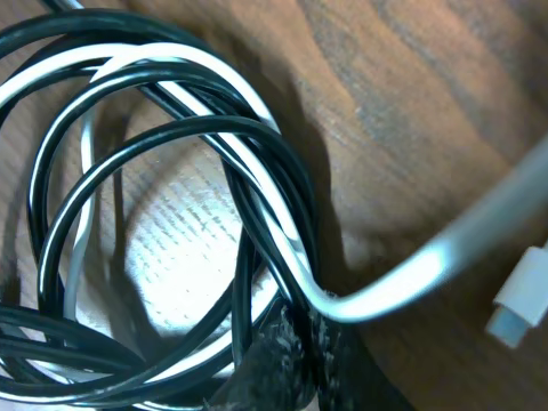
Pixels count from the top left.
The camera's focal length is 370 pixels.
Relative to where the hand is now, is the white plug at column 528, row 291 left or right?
right
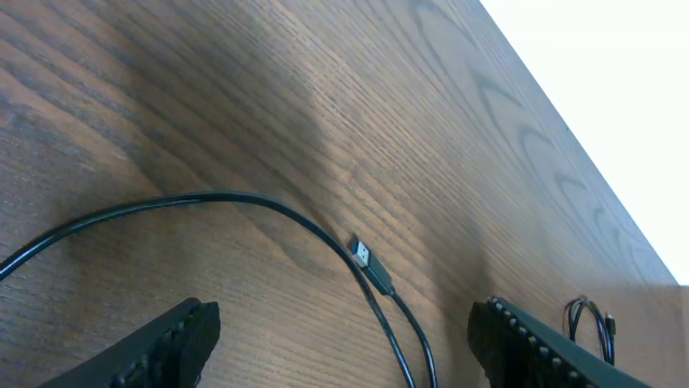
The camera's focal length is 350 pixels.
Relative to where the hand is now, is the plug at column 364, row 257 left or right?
right
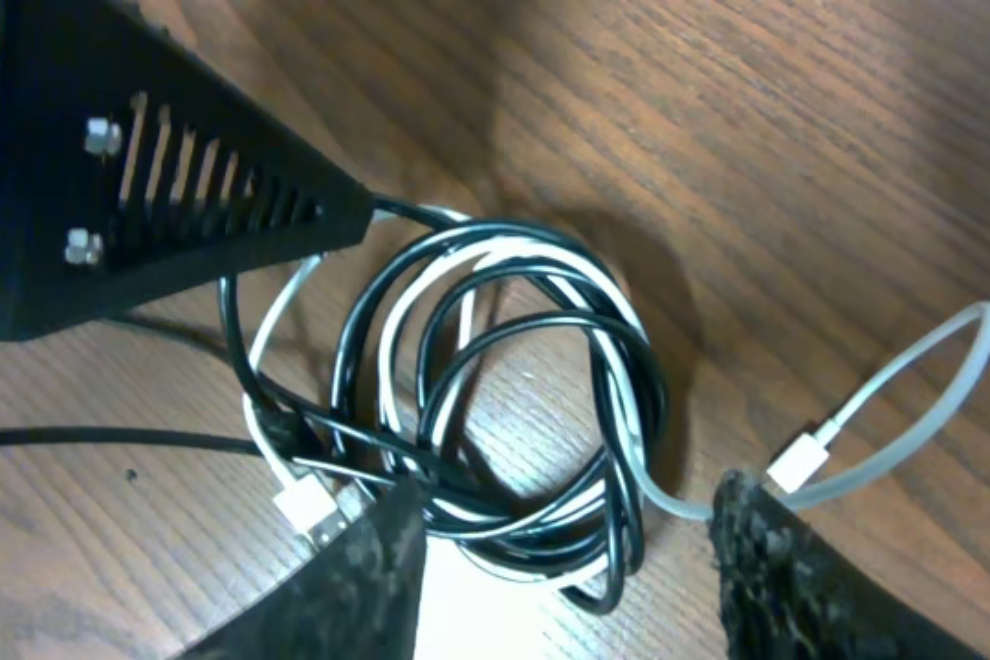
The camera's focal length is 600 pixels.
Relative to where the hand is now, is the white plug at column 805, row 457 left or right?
right
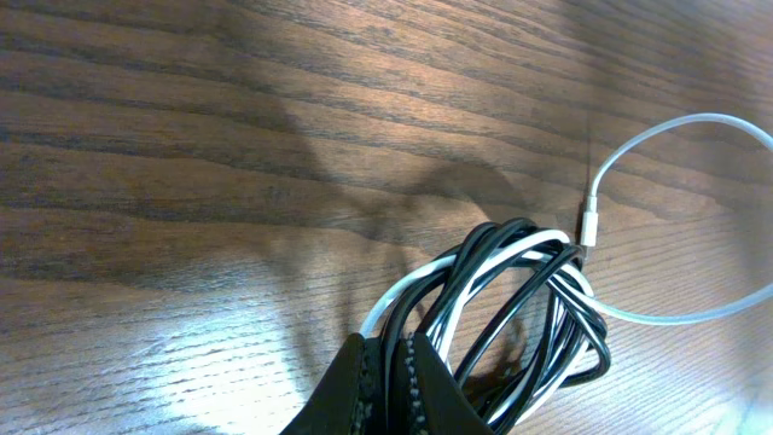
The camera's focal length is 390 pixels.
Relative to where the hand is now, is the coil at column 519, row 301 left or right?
right
